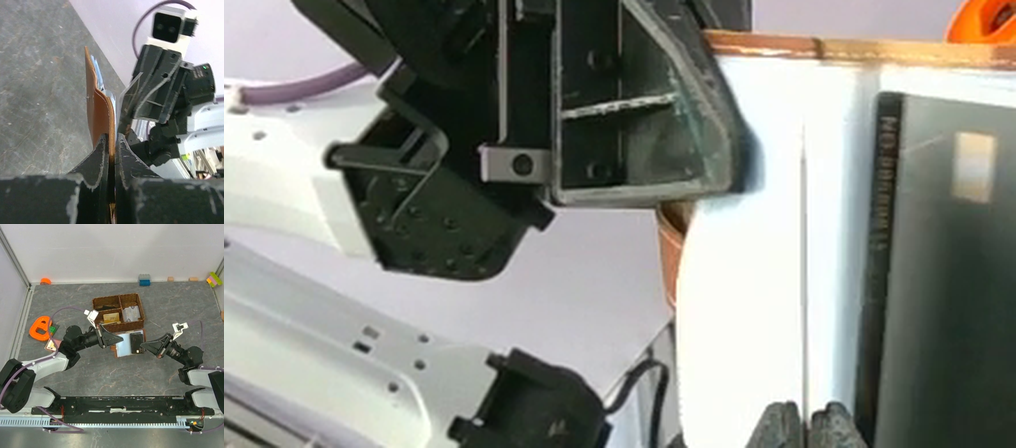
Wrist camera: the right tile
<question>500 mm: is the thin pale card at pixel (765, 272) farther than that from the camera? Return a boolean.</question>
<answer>false</answer>
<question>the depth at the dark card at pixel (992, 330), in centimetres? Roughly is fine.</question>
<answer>15 cm.</answer>
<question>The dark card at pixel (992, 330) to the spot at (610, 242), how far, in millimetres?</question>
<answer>About 715 mm, straight-line.</answer>
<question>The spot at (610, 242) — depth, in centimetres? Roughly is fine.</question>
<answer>Roughly 86 cm.</answer>
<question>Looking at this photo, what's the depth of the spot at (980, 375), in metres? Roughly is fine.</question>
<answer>The camera is 0.15 m from the spot at (980, 375).</answer>
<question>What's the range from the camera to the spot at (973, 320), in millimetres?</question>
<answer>The depth is 155 mm.</answer>
